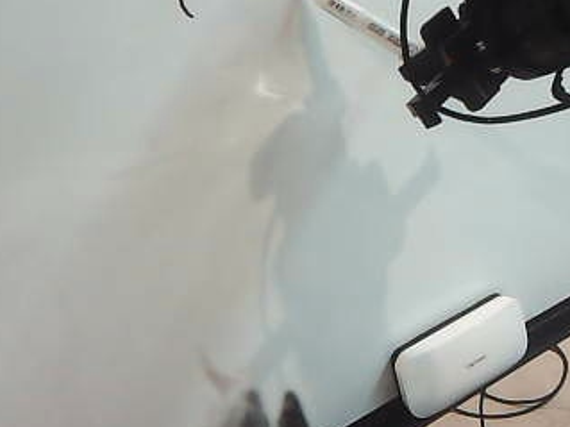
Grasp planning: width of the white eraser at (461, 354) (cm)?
Approximately 6.5 centimetres.
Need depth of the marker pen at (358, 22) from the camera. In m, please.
It's about 0.601 metres away.
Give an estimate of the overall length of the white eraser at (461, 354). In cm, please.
Roughly 12.8 centimetres.
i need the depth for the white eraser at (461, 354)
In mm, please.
Roughly 687 millimetres.
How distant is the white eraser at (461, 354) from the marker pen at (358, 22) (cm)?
Roughly 30.0 centimetres in a straight line.
